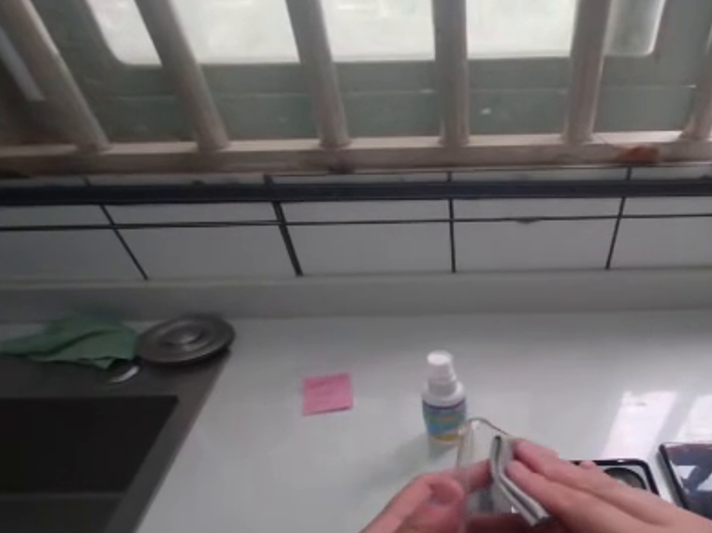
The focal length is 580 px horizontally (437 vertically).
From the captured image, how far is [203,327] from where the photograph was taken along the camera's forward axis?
58.2 centimetres

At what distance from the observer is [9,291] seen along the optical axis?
664 millimetres

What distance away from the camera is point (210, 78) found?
484 millimetres

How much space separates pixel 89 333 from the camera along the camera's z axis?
0.580m

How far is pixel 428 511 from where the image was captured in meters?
0.257

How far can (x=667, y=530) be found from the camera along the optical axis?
22.9 centimetres

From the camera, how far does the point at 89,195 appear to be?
54.9cm

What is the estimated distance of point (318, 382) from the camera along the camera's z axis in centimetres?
51.2

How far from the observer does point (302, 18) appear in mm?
430
